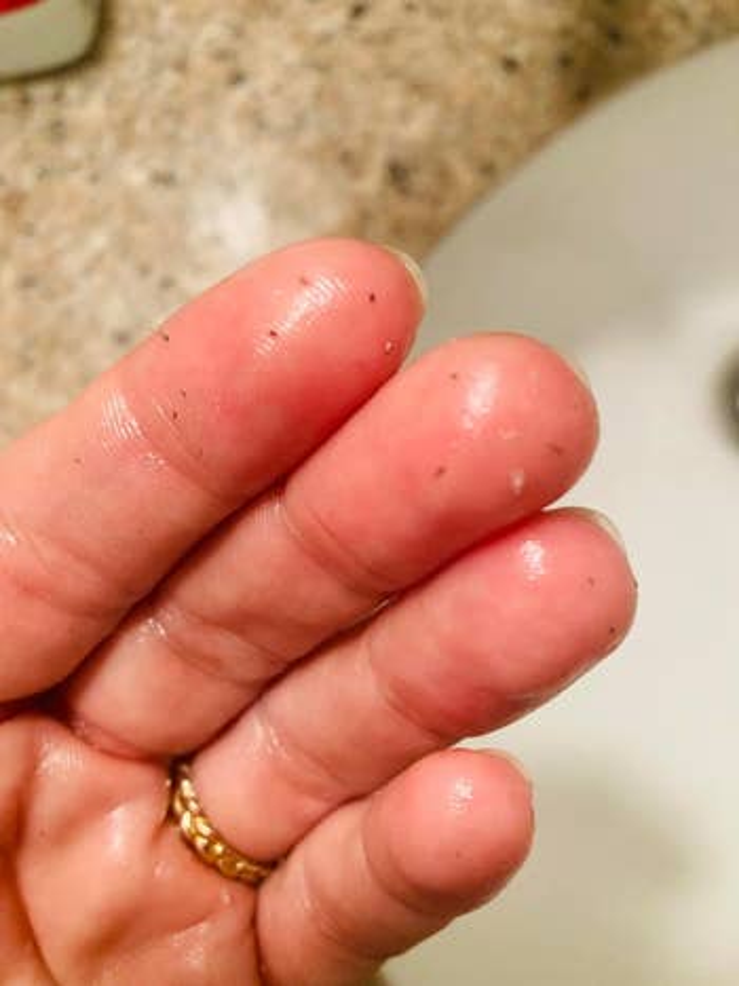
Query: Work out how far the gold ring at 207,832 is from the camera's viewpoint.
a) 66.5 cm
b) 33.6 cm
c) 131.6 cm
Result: b
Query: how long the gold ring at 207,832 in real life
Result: 1.9 cm
